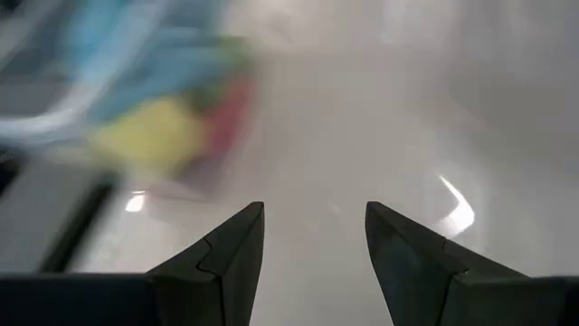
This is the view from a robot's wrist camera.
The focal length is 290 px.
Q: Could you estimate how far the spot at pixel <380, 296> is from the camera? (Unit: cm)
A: 19.7 cm
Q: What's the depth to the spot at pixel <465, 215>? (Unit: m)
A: 0.203 m
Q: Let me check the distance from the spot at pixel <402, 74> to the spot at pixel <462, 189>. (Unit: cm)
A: 12.8 cm
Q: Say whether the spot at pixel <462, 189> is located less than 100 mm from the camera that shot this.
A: no
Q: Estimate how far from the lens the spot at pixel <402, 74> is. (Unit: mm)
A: 282 mm
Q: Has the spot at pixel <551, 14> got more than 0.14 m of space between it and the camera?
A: yes
